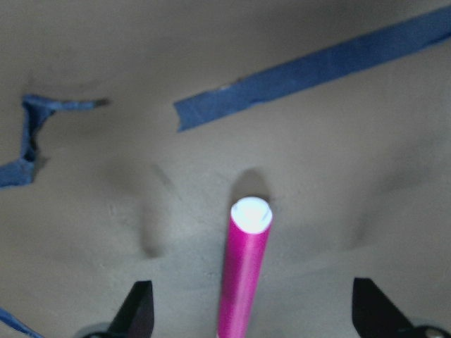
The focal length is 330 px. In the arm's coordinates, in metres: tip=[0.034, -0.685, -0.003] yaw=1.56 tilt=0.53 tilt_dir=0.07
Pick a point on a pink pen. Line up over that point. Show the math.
Pink pen: at (244, 282)
Where the gripper would land: (251, 289)
Error right in the picture ~ -0.005 m
Error up in the picture ~ 0.022 m
Picture right, in the arm's axes = (cos(yaw), sin(yaw)) = (cos(1.56), sin(1.56)) = (0.011, 1.000)
Picture up, in the arm's axes = (-sin(yaw), cos(yaw)) = (-1.000, 0.011)
Move = error right * picture right + error up * picture up = -0.005 * (0.011, 1.000) + 0.022 * (-1.000, 0.011) = (-0.022, -0.005) m
Target = tip + move = (0.034, -0.685) + (-0.022, -0.005) = (0.012, -0.690) m
Length of the move = sqrt((-0.022)**2 + (-0.005)**2) = 0.023 m
Lined up before the move (within 0.02 m)? 0.023 >= 0.02, so no
